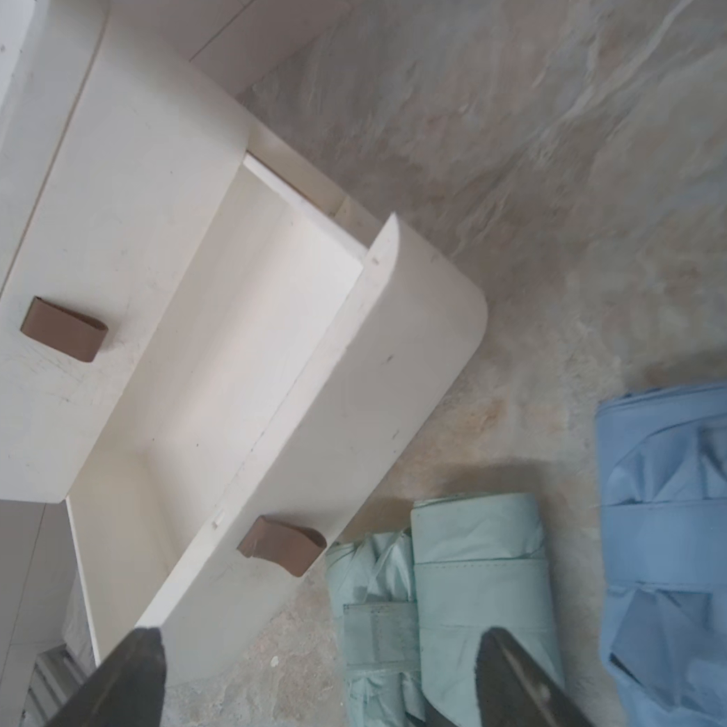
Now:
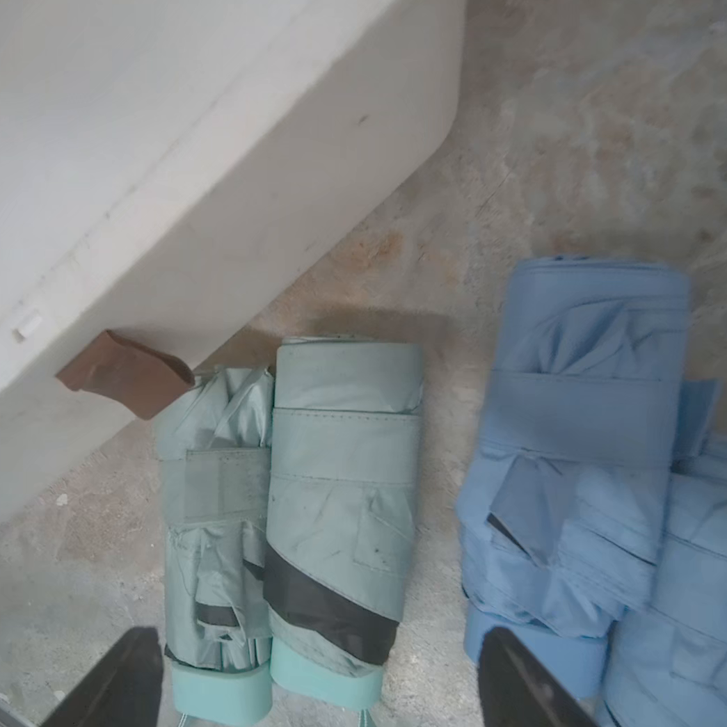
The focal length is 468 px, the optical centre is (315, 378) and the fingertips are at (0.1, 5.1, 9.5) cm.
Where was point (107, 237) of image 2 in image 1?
[252, 462]
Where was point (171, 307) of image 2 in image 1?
[302, 494]
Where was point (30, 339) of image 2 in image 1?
[220, 526]
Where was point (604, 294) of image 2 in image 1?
[678, 420]
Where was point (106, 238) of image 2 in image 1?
[252, 462]
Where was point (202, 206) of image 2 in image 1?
[300, 430]
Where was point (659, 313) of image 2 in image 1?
out of view
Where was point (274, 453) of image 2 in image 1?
[419, 605]
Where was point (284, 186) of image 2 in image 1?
[353, 404]
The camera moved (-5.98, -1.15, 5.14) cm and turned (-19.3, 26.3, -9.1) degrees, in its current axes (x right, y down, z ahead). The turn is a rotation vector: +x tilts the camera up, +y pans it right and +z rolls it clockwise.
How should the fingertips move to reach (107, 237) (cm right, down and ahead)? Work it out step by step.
In image 1: (252, 462)
Lens distortion: small
Without the rotation = (252, 462) rotated by (19.3, -26.3, 9.1) degrees = (-4, 268)
Shift in x = -4 − 107 = -111 px
Pixels from centre = -4 − 315 = -319 px
Depth = (focal length × move right − pixels from centre × move ahead) ÷ shift = (468 × (-5.98) − (-319) × 5.14) ÷ (-111) = (-2798.64 − (-1639.66)) ÷ (-111) = -1158.98 ÷ (-111) = 10.4 cm
Right of the camera ≈ -4.7 cm
Down from the camera ≈ -3.0 cm
Offset = (right, down, depth) − fingertips = (-4.7, -3.0, 10.4) − (0.1, 5.1, 9.5) = (-4.8, -8.1, 0.9) cm
Between the fingers? no
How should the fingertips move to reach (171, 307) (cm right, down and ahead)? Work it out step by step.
In image 1: (302, 494)
Lens distortion: small
Without the rotation = (302, 494) rotated by (19.3, -26.3, 9.1) degrees = (62, 314)
Shift in x = 62 − 171 = -109 px
Pixels from centre = 62 − 315 = -253 px
Depth = (focal length × move right − pixels from centre × move ahead) ÷ shift = (468 × (-5.98) − (-253) × 5.14) ÷ (-109) = (-2798.64 − (-1300.42)) ÷ (-109) = -1498.22 ÷ (-109) = 13.7 cm
Right of the camera = (x − centre x) × depth ÷ focal length = (171 − 315) × 13.7 ÷ 468 = -4.2 cm
Down from the camera = (y − centre y) × depth ÷ focal length = (307 − 378) × 13.7 ÷ 468 = -2.1 cm
Offset = (right, down, depth) − fingertips = (-4.2, -2.1, 13.7) − (0.1, 5.1, 9.5) = (-4.3, -7.2, 4.2) cm
Between the fingers? no
